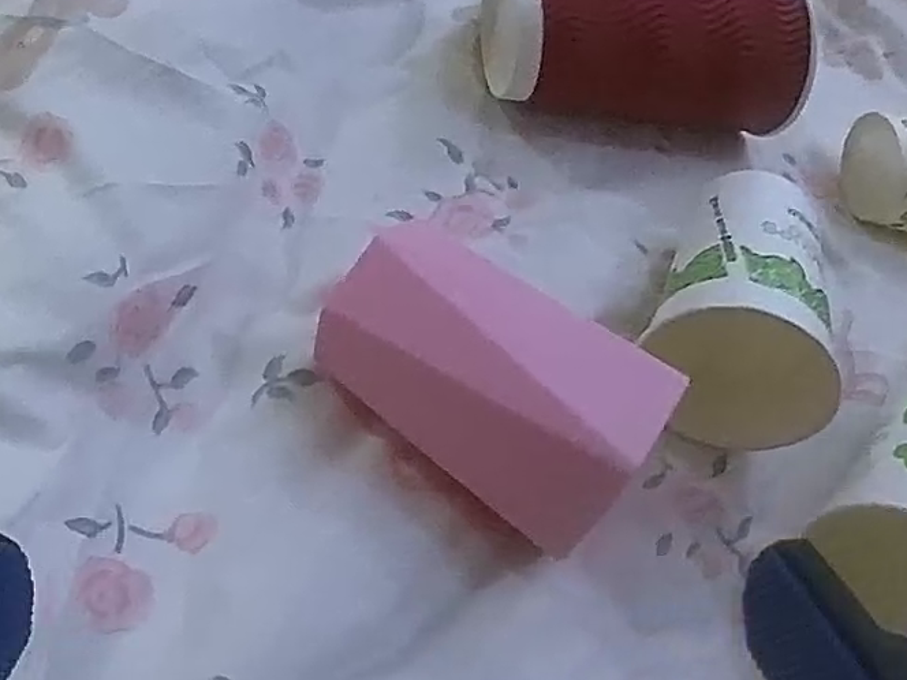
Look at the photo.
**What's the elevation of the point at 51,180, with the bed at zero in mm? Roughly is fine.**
It's 22 mm up.

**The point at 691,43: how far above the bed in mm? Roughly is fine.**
Its height is 52 mm.

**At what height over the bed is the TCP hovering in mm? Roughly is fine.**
The drop is 105 mm.

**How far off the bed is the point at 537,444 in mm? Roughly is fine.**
It's 43 mm up.

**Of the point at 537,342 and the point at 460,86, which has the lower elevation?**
It's the point at 460,86.

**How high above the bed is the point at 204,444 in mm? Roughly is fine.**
It's 0 mm up.

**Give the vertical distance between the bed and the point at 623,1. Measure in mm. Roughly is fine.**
Its height is 56 mm.

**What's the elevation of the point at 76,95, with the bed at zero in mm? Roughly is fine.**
Its height is 24 mm.

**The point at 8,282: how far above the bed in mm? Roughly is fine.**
It's 23 mm up.

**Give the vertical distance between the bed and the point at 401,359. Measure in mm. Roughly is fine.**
It's 35 mm up.

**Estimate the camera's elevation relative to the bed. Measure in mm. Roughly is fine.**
The camera is at 233 mm.

